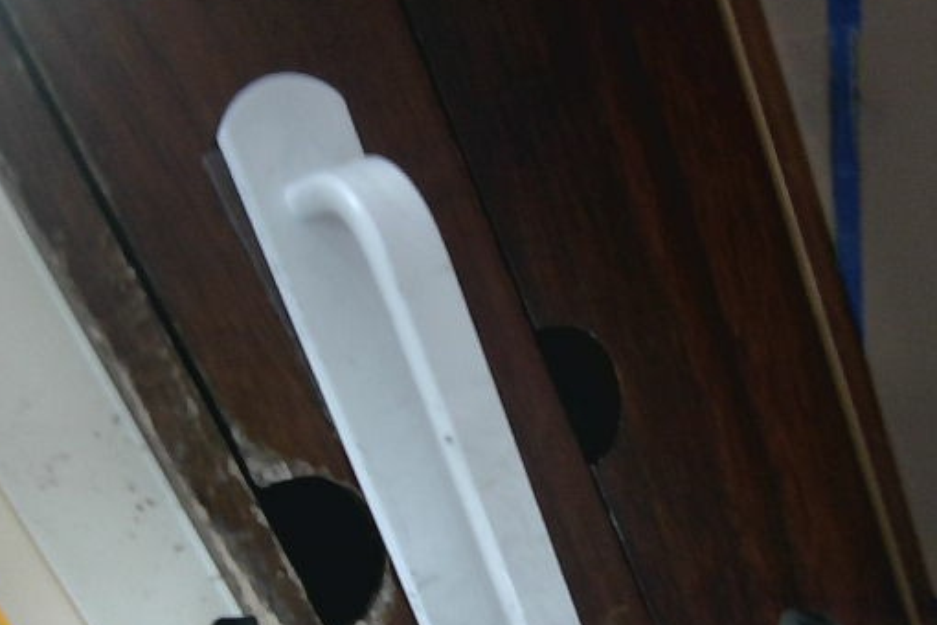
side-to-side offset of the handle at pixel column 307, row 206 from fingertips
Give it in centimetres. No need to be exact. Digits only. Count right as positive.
-4
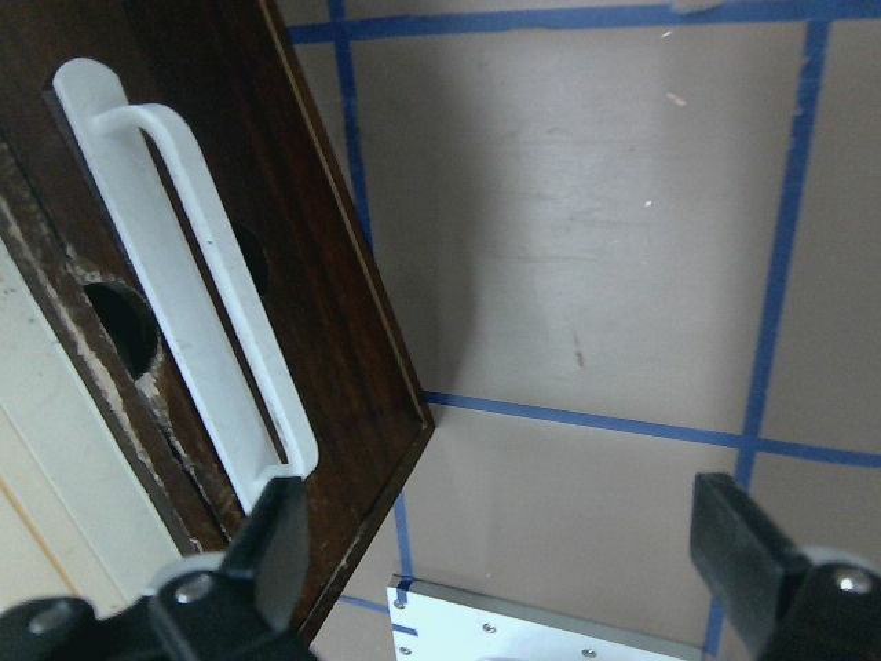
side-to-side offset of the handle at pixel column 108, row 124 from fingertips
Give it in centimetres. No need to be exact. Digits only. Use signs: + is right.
-14
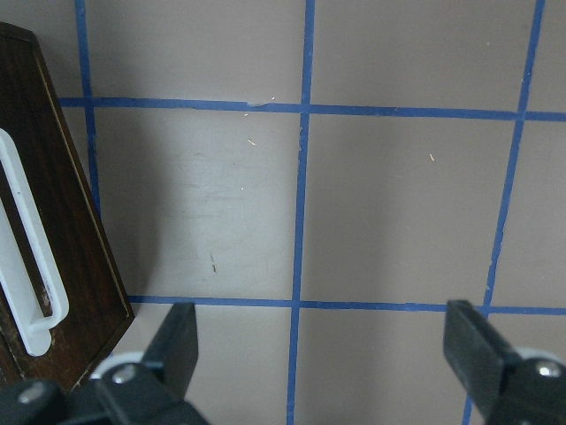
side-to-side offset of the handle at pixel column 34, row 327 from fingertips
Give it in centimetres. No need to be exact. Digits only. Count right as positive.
-22
